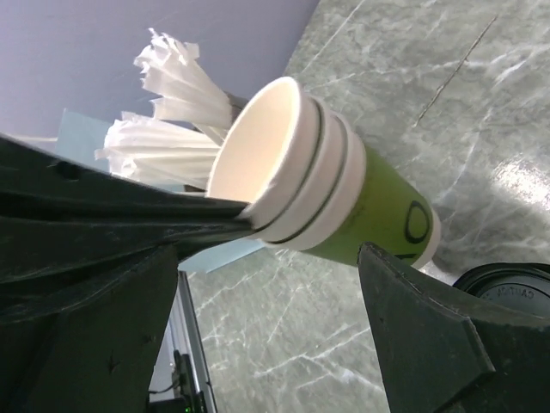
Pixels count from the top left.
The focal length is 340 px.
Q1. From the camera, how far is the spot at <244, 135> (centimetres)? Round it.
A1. 22 centimetres

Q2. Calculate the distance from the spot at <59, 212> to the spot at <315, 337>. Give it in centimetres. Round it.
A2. 31 centimetres

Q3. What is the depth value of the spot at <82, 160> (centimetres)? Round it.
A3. 36 centimetres

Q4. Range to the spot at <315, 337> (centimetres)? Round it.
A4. 37 centimetres

